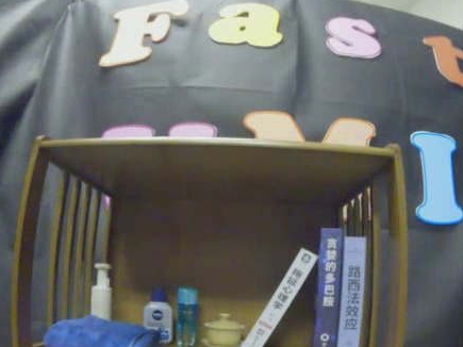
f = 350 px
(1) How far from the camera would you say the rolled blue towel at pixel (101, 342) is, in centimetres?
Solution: about 44.0 centimetres
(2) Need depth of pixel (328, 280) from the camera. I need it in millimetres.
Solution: about 504 millimetres
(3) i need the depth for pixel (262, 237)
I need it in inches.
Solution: about 30.5 inches
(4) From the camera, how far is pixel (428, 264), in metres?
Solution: about 0.783 metres
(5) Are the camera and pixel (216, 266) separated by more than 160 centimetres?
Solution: nope
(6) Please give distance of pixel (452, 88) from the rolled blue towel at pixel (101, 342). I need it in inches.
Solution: about 54.4 inches
